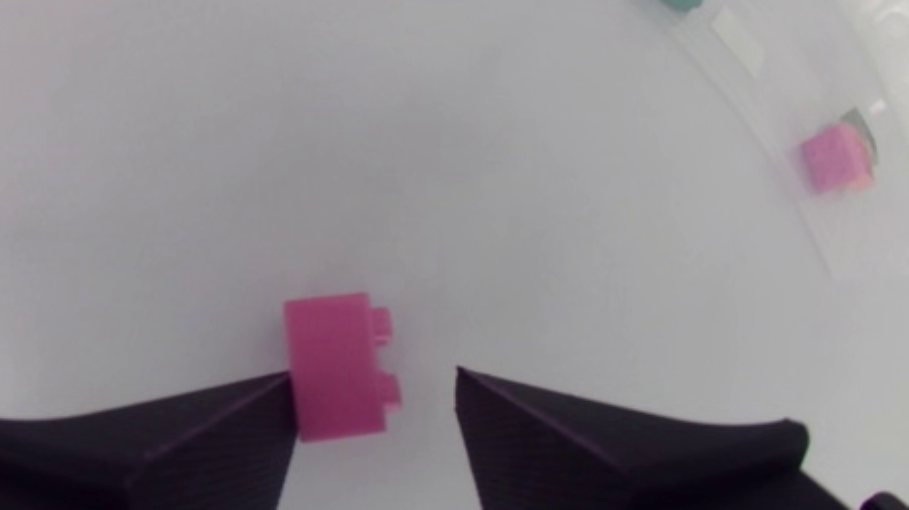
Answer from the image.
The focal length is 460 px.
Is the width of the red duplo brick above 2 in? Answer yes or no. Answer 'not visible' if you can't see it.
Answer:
no
